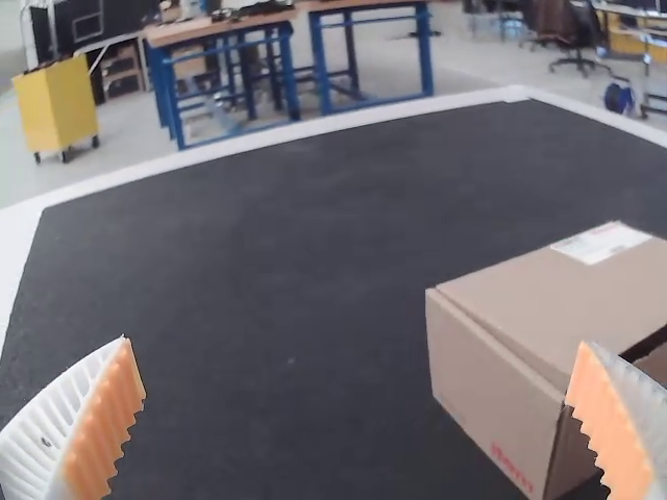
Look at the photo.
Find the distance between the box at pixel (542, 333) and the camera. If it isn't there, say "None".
About 0.28m from the camera.
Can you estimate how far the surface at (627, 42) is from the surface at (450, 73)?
About 1.97m.
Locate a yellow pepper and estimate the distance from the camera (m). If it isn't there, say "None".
None
